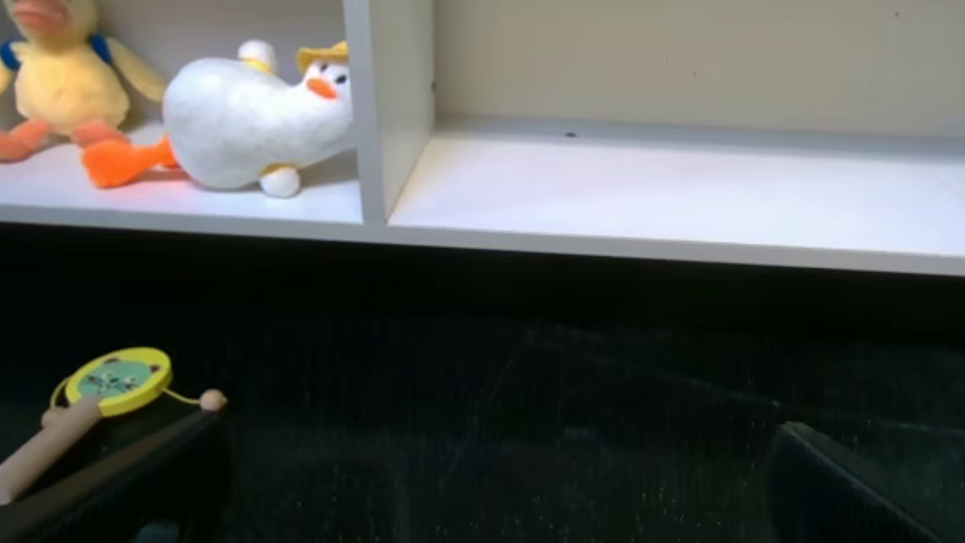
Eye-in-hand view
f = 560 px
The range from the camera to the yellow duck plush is 381 mm.
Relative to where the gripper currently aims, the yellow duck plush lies 303 mm left and 7 mm up.
